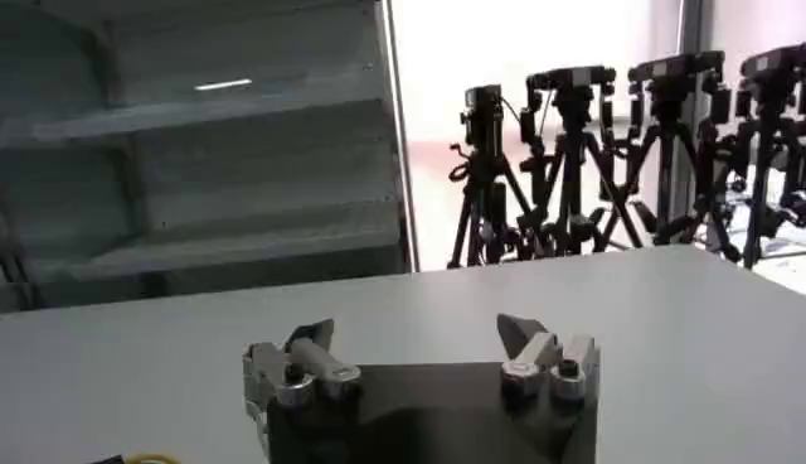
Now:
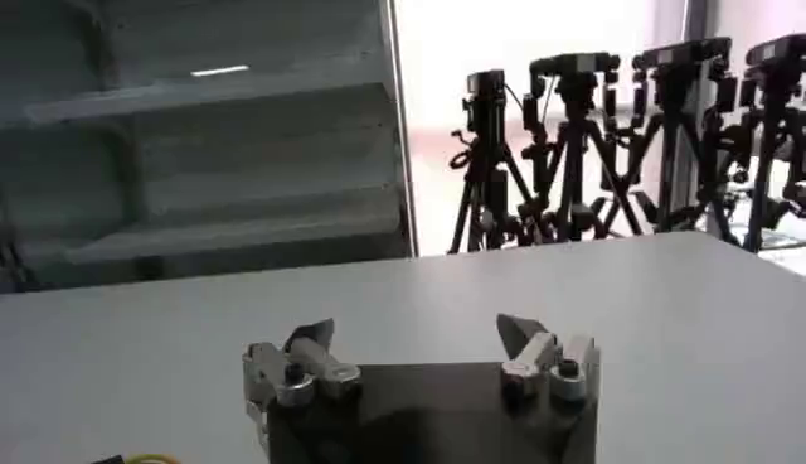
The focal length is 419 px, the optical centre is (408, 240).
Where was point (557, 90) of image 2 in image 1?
[554, 103]
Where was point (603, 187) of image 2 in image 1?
[602, 197]
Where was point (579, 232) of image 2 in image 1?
[579, 243]
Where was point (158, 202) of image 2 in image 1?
[161, 217]
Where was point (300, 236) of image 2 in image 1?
[302, 250]
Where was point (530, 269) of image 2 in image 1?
[531, 281]
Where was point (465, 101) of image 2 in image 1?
[463, 115]
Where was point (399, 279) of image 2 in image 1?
[400, 291]
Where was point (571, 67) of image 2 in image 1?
[567, 80]
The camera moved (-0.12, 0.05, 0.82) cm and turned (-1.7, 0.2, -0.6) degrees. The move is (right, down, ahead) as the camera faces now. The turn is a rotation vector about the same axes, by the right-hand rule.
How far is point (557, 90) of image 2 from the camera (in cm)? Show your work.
Match in image 1: (554, 103)
Lens distortion: small
With the camera's turn undone = (554, 103) rotated by (1.7, -0.2, 0.6) degrees = (555, 91)
Parallax in x = 555 - 557 = -2 px, too small to triangulate
Estimated depth: about 115.8 cm
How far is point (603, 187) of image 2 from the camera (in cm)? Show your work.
Match in image 1: (602, 197)
Lens distortion: small
With the camera's turn undone = (602, 197) rotated by (1.7, -0.2, 0.6) degrees = (601, 187)
Parallax in x = 601 - 603 = -2 px, too small to triangulate
Estimated depth: about 128.0 cm
